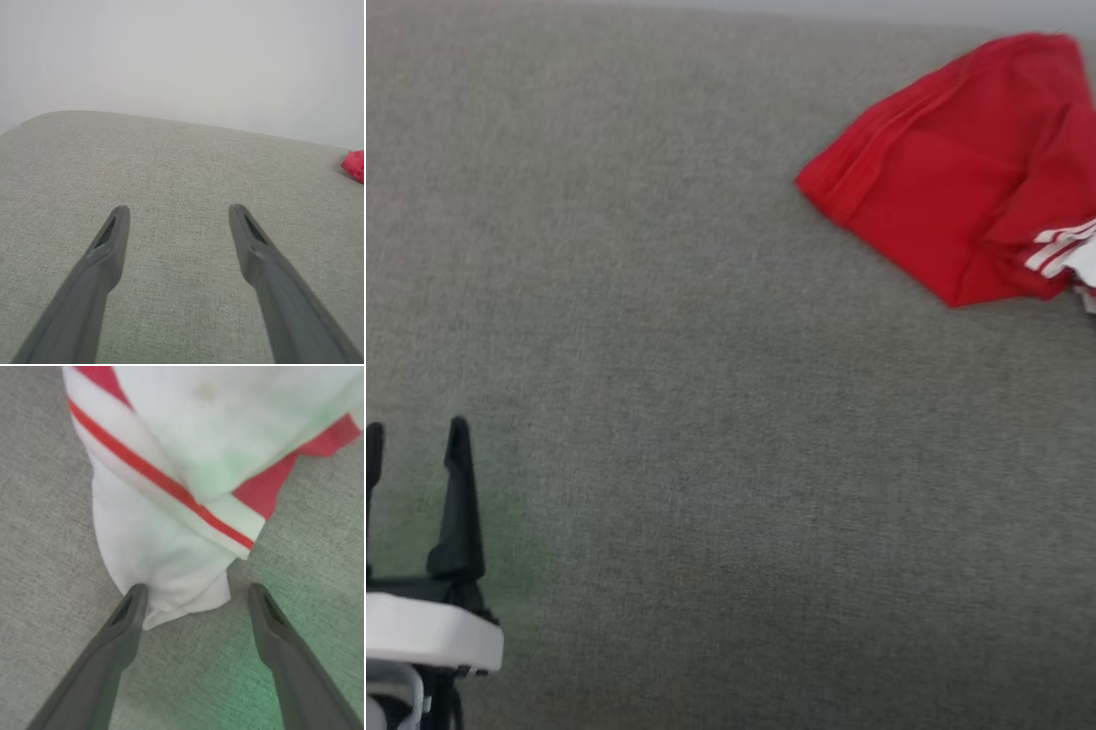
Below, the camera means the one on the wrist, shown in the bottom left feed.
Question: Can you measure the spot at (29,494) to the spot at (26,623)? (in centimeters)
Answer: ~5.1 cm

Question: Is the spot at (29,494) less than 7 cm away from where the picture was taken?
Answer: no

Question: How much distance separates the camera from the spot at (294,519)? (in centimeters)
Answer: ~10.2 cm

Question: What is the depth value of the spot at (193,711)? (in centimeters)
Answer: ~10.2 cm

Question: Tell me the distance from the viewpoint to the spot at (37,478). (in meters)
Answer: ~0.098 m

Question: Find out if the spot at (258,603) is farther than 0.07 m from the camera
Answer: yes

